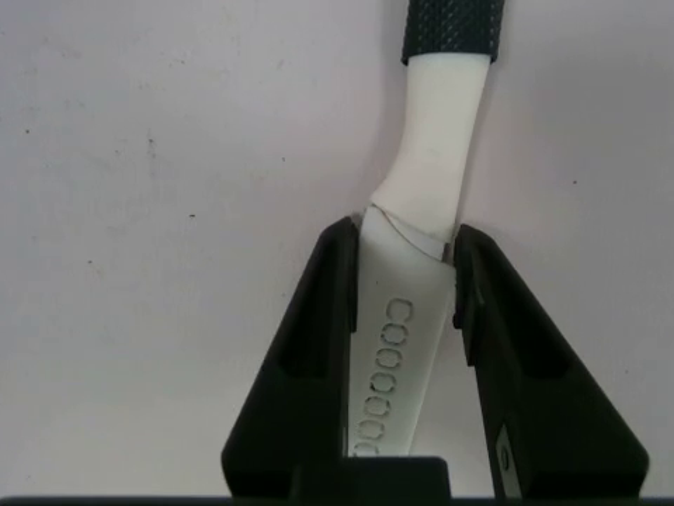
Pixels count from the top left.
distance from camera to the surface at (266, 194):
0.115 m.
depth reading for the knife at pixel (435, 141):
0.105 m.
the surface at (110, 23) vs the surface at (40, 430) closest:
The surface at (110, 23).
